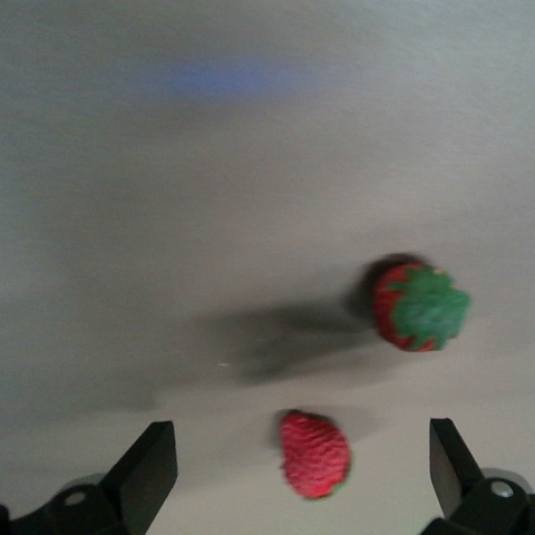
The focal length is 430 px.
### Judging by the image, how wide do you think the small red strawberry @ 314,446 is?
Close to 29 millimetres.

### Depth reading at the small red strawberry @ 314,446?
Around 186 millimetres.

